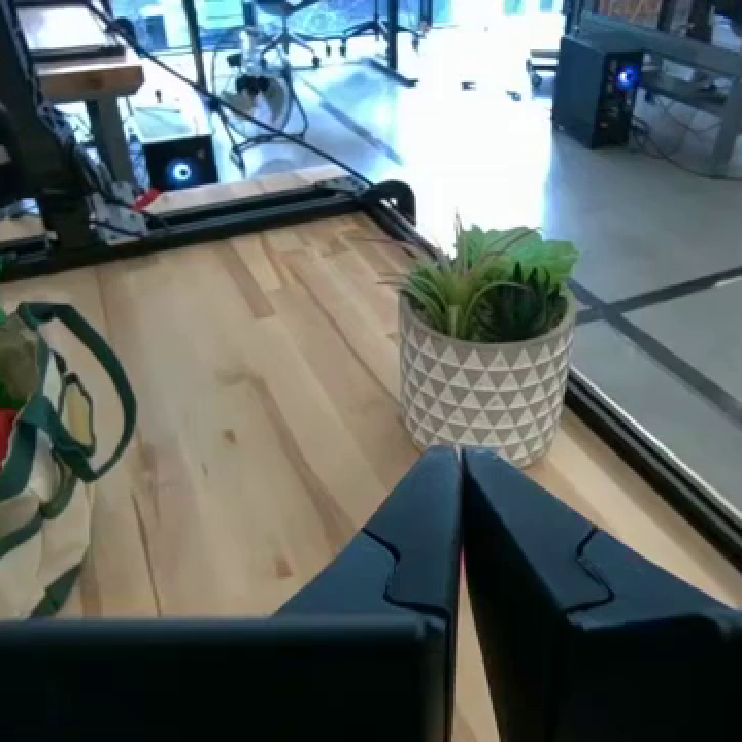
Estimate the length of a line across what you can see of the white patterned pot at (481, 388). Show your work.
Physical span ≈ 12.0 cm
Edges: (403, 379), (565, 383)
Apparent span = sqrt((565 - 403)^2 + (383 - 379)^2) = 162 px
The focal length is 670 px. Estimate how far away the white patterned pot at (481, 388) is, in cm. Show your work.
Distance from the camera = focal length * physical span / apparent span = 670 * 12.0 / 162 = 49.6 cm
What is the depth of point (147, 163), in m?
2.212
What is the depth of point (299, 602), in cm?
6.1
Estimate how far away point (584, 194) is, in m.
3.070
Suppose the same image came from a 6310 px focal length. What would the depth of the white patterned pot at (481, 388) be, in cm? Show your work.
Distance from the camera = focal length * physical span / apparent span = 6310 * 12.0 / 162 = 467.4 cm
